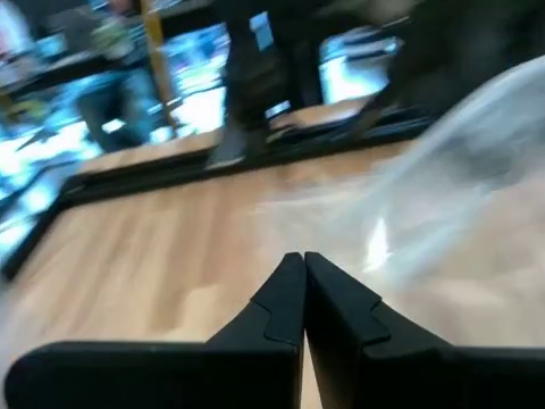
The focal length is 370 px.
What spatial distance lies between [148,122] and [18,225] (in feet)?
6.08

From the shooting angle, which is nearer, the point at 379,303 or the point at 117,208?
the point at 379,303

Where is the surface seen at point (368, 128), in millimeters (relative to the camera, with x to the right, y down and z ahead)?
(143, -113, 556)

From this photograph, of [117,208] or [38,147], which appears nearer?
[117,208]

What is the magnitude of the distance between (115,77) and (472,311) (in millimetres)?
2478

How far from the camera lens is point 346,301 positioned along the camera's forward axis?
7.4cm

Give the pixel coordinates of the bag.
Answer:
[494,160]

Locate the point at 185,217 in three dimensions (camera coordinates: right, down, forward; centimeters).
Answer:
(-12.9, 1.9, 53.8)

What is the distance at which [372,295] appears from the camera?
76mm

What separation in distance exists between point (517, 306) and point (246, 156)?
397 millimetres

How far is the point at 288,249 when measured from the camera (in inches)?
17.29

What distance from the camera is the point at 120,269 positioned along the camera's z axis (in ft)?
1.57

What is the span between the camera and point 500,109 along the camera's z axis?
0.12m

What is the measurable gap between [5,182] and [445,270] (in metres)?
3.40

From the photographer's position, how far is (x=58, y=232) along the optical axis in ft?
1.92

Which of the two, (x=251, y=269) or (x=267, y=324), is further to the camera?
(x=251, y=269)

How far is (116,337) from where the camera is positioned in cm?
39.0

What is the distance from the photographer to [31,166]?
3114 millimetres
